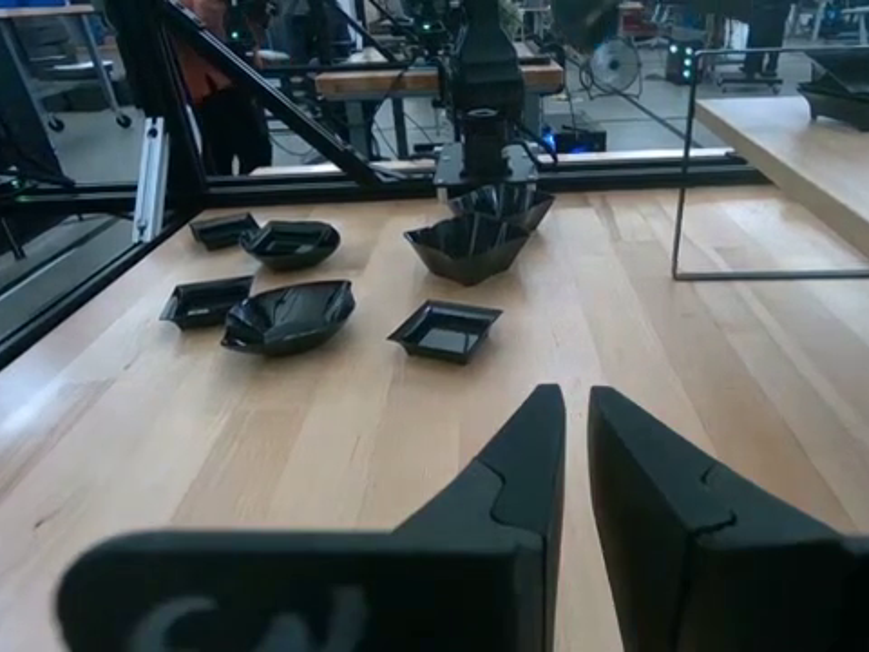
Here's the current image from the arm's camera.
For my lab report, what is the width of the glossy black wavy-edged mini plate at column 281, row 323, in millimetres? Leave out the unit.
89
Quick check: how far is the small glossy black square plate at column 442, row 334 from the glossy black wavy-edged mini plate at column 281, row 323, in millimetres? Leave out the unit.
116
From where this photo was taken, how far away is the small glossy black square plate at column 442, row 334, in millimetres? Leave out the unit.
428
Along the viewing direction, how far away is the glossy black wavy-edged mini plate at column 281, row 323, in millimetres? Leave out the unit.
424
